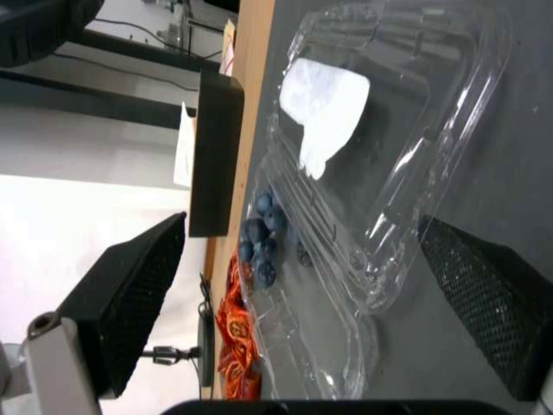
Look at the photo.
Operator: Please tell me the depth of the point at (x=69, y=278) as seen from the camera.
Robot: About 26.7in.
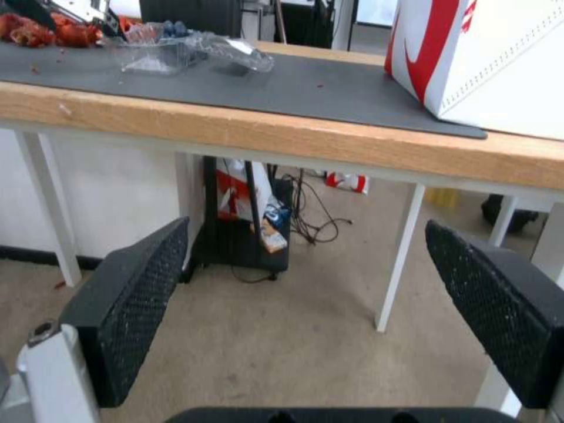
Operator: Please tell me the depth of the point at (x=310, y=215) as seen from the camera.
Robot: About 67.0in.
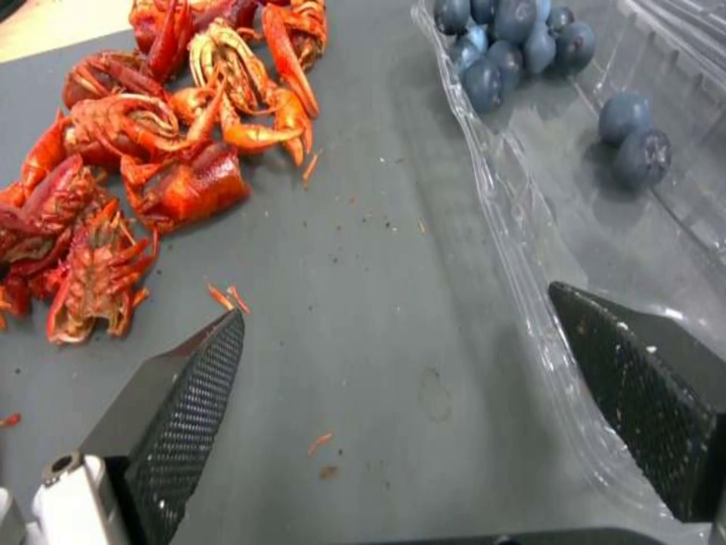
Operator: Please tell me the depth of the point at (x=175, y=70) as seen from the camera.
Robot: About 9.2in.
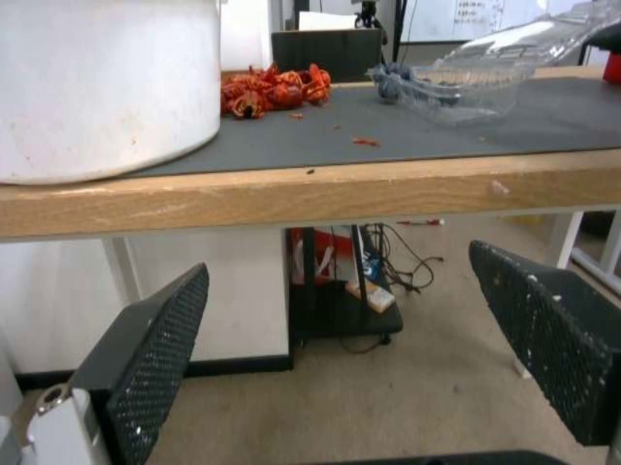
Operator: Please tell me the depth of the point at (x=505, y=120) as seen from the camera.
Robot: About 12.0in.
